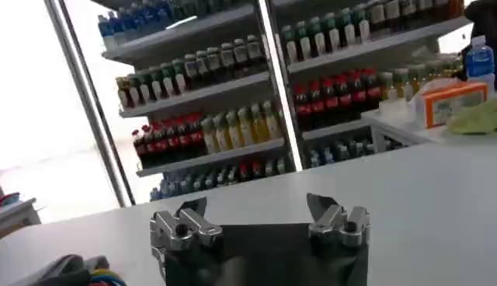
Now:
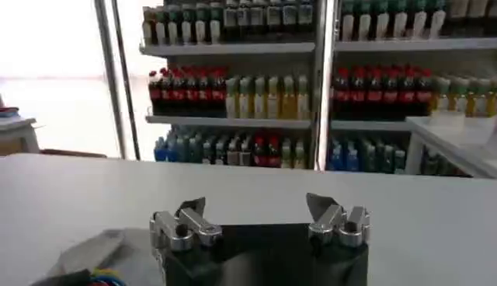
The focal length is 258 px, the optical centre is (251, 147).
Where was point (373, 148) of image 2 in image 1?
[346, 148]
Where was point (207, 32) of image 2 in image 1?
[175, 85]
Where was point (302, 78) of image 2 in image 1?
[266, 103]
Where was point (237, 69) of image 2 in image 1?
[209, 110]
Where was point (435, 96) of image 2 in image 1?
[383, 90]
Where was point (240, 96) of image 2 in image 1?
[216, 132]
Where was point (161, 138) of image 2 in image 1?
[154, 189]
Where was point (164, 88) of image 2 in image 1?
[148, 143]
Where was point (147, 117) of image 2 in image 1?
[137, 172]
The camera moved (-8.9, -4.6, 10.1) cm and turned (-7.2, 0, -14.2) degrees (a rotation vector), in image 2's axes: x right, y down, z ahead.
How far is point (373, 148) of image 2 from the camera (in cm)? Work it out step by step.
Same point in image 1: (346, 148)
Lens distortion: small
Without the rotation = (346, 148) rotated by (7.2, 0, 14.2) degrees = (347, 139)
Disparity in x = 347 - 373 = -26 px
Pixels from centre = 347 - 251 = 96 px
Depth = (focal length * move right - pixels from centre * move ahead) / disparity = (258 * (-8.9) - 96 * 10.1) / (-26) = (-2296.2 - 969.6) / (-26) = -3265.8 / (-26) = 125.6 cm
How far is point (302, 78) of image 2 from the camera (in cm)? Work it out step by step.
Same point in image 1: (266, 103)
Lens distortion: small
Without the rotation = (266, 103) rotated by (7.2, 0, 14.2) degrees = (281, 74)
Disparity in x = 281 - 302 = -21 px
Pixels from centre = 281 - 251 = 30 px
Depth = (focal length * move right - pixels from centre * move ahead) / disparity = (258 * (-8.9) - 30 * 10.1) / (-21) = (-2296.2 - 303) / (-21) = -2599.2 / (-21) = 123.8 cm
